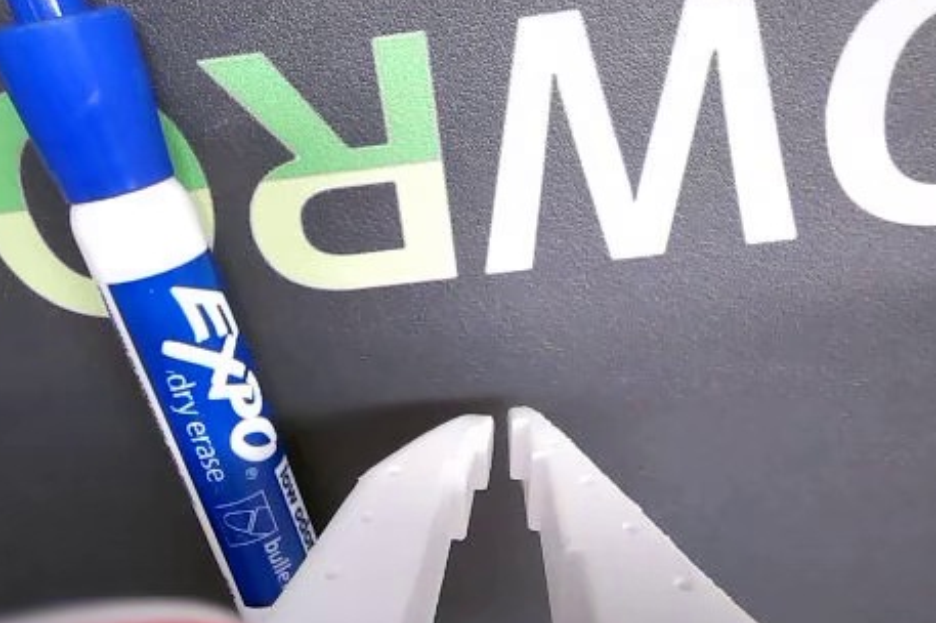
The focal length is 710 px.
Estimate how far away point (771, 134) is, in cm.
10.9
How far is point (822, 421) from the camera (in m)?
0.130
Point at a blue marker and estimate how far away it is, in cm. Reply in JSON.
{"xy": [164, 292], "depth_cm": 10.3}
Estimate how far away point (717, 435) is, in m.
0.132
